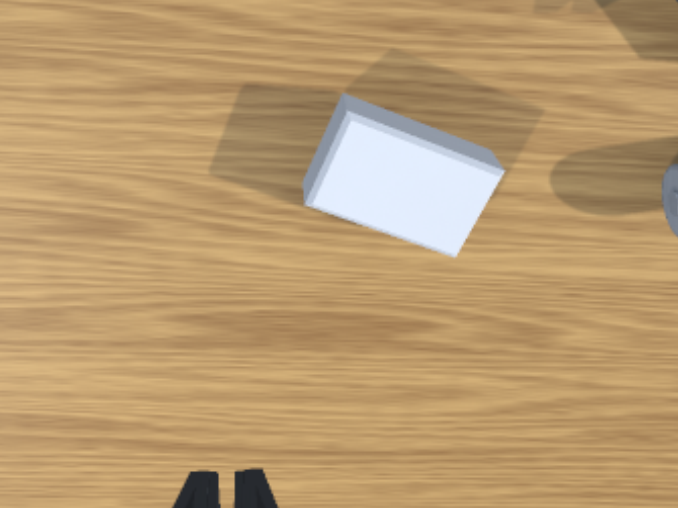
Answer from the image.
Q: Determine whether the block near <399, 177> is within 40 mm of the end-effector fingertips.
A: No
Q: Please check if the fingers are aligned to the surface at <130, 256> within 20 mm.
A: No
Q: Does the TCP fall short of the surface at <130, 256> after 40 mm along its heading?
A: Yes
